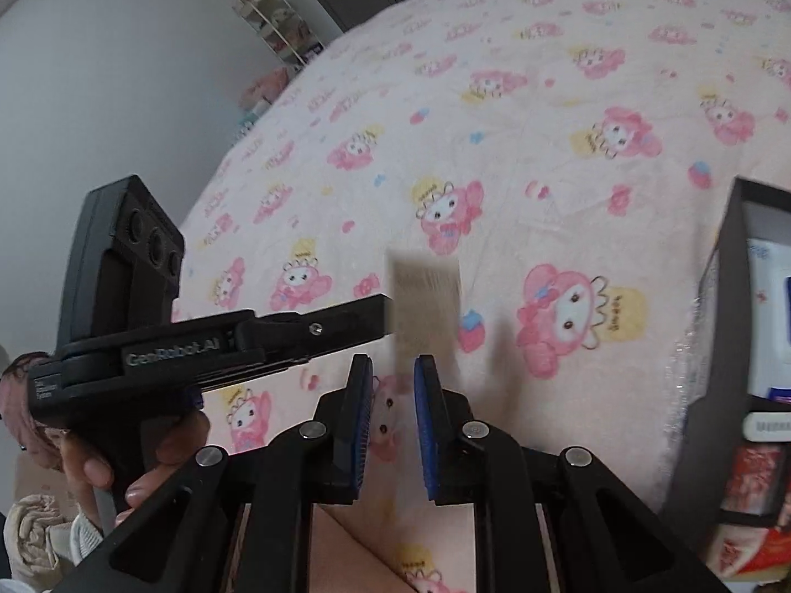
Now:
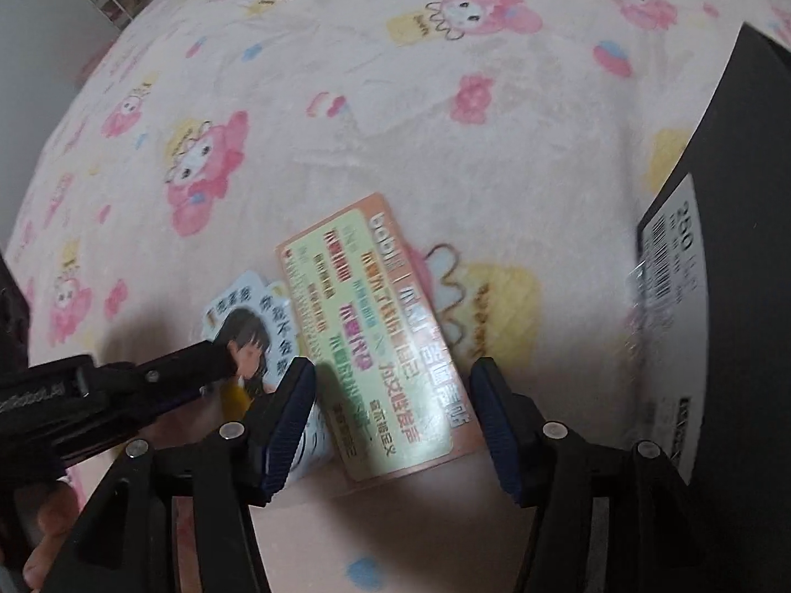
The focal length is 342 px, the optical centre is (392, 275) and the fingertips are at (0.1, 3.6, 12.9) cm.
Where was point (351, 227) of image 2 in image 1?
[555, 265]
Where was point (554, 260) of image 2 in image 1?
[654, 289]
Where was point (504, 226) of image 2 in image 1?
[631, 269]
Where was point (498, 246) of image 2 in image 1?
[627, 279]
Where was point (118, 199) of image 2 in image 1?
[363, 219]
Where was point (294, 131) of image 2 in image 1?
[518, 204]
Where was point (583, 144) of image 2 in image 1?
[674, 232]
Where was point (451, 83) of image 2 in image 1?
[609, 189]
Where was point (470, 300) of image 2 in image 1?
[610, 303]
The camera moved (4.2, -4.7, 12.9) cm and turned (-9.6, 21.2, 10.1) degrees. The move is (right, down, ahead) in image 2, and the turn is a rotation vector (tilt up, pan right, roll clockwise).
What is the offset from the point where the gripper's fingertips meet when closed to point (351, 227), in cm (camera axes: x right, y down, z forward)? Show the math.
Same point in image 1: (555, 265)
Lens distortion: too large to triangulate
Estimated depth: about 14.3 cm
Right of the camera = (x - centre x) * depth / focal length = (351 - 392) * 14.3 / 342 = -1.7 cm
Down from the camera = (y - centre y) * depth / focal length = (227 - 275) * 14.3 / 342 = -2.0 cm
Offset = (right, down, depth) - fingertips = (-1.7, -2.0, 14.3) - (0.1, 3.6, 12.9) = (-1.8, -5.6, 1.4) cm
Is that point where the fingertips would close? no
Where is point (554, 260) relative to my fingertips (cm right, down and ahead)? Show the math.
Same point in image 1: (654, 289)
Lens distortion: too large to triangulate
Estimated depth: about 11.6 cm
Right of the camera: about 6.0 cm
Down from the camera: about -0.6 cm
Offset = (right, down, depth) - fingertips = (6.0, -0.6, 11.6) - (0.1, 3.6, 12.9) = (5.9, -4.2, -1.3) cm
Is that point where the fingertips would close? no
